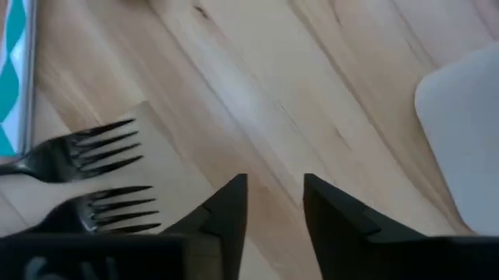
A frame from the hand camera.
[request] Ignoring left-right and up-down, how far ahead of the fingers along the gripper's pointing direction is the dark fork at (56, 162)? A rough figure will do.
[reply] 1 in
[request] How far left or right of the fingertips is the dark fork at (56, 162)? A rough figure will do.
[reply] left: 5 in
